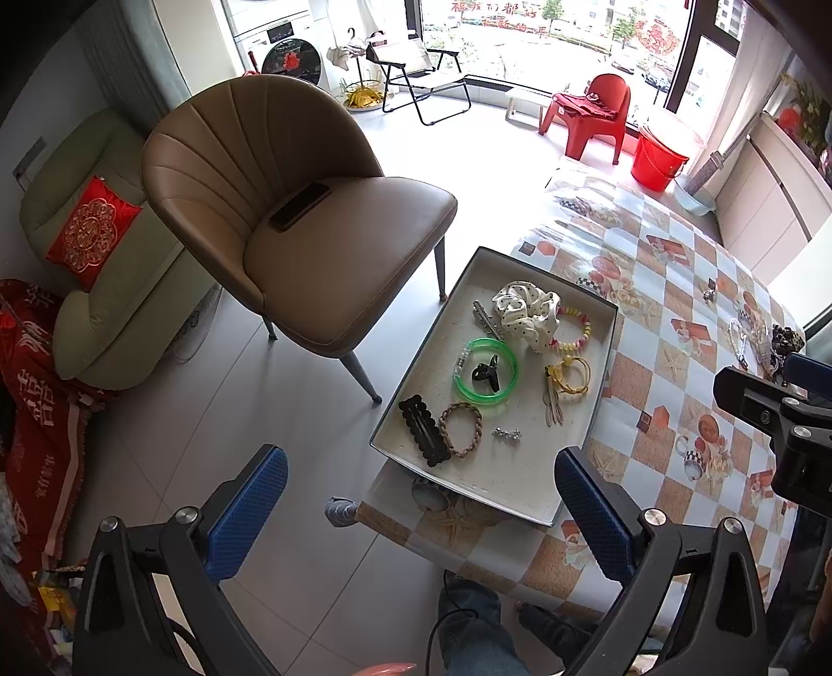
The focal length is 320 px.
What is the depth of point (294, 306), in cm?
58.6
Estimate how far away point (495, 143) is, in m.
1.486
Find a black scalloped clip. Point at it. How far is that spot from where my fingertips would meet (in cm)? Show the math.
Where the fingertips would meet: at (418, 438), depth ≈ 13.1 cm
Black scalloped clip: at (417, 416), depth ≈ 35.4 cm
Ahead = object depth - fingertip depth = 35.4 - 13.1 = 22.3 cm
Right of the fingertips ≈ -0.2 cm
Down from the fingertips ≈ 3.4 cm
Straight-line distance = √(ahead² + right² + down²) = √(22.3² + (-0.2)² + 3.4²) = 22.6 cm
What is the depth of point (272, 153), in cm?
63.8
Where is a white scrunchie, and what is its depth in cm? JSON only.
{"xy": [533, 320], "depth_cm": 35.6}
